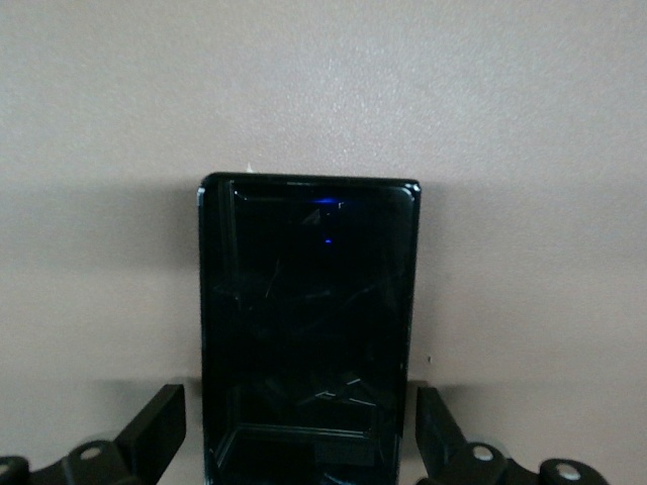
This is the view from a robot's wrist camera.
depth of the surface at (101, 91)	12.7 centimetres.
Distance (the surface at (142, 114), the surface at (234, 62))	3.5 centimetres.
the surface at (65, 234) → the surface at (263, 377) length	8.5 centimetres.
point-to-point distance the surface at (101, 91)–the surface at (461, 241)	13.0 centimetres.
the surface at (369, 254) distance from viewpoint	12.4 centimetres.
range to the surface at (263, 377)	13.2 centimetres.
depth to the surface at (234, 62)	12.5 centimetres.
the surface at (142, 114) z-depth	12.8 centimetres.
